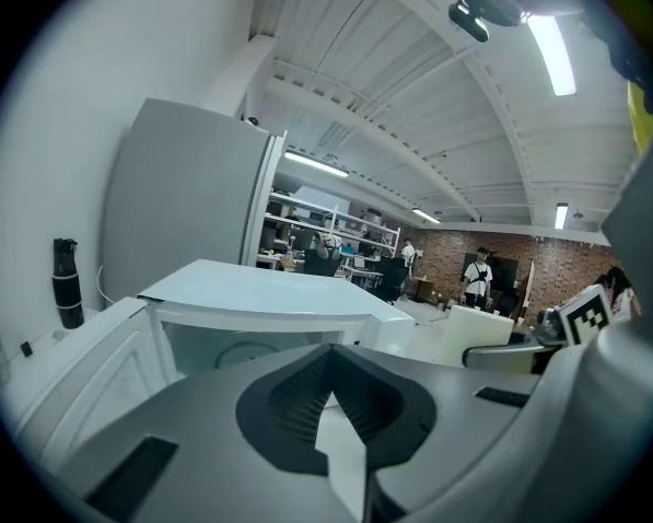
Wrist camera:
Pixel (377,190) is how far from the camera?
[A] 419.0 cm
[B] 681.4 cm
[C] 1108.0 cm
A
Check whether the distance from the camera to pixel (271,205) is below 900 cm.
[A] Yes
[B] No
A
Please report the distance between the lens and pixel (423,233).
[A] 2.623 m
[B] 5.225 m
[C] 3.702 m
B
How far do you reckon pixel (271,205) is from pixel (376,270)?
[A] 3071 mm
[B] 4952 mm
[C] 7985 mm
A
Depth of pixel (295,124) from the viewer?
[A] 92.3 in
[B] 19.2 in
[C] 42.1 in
A
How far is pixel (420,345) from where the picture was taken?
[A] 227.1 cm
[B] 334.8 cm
A
